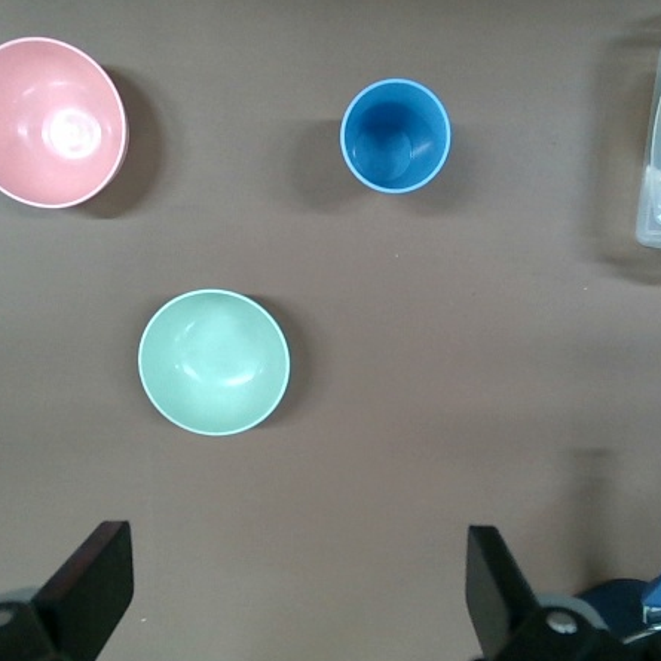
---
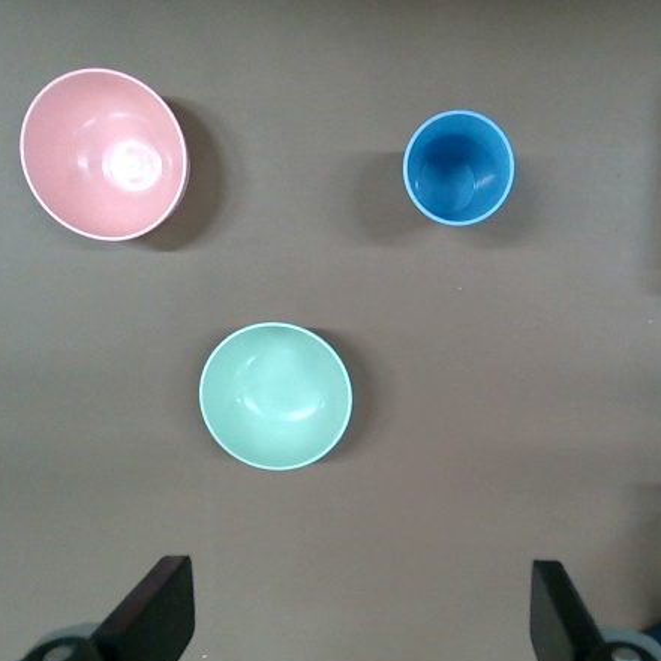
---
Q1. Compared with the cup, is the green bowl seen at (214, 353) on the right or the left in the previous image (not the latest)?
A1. Left

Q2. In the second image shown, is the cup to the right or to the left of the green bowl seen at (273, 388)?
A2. Right

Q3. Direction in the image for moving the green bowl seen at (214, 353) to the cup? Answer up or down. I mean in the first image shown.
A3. Up

